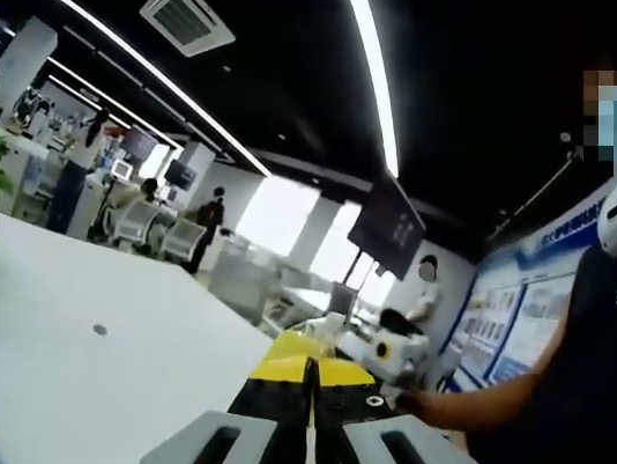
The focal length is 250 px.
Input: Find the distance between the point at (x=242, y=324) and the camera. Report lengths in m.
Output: About 0.96 metres.
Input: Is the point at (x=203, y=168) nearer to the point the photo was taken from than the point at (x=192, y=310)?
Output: No
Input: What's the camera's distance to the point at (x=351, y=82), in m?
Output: About 2.25 metres.
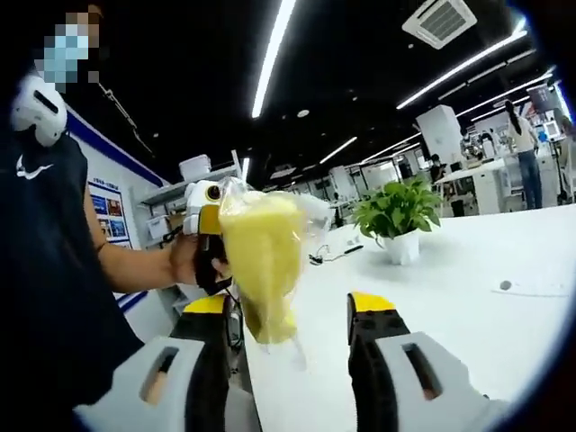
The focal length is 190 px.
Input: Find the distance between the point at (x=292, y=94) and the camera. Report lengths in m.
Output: About 2.55 metres.
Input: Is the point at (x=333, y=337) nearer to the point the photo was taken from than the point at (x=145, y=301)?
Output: Yes
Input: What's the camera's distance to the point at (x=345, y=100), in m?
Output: About 3.02 metres.
